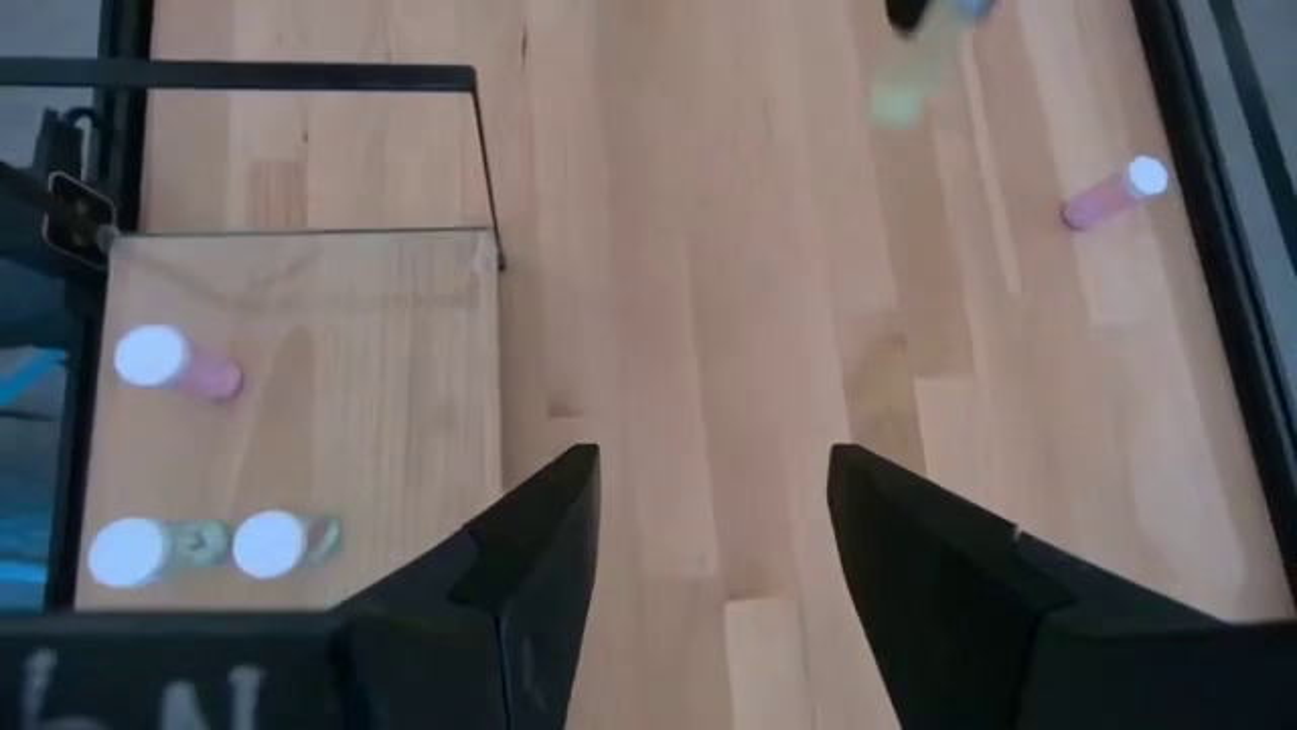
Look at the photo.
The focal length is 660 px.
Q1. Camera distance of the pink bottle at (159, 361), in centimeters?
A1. About 27.4 centimeters

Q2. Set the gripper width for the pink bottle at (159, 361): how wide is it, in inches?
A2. About 0.9 inches

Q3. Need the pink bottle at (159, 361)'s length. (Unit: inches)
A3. About 2.4 inches

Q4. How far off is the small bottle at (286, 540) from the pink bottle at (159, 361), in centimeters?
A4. About 9.3 centimeters

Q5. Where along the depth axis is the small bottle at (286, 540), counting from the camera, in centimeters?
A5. About 26.7 centimeters

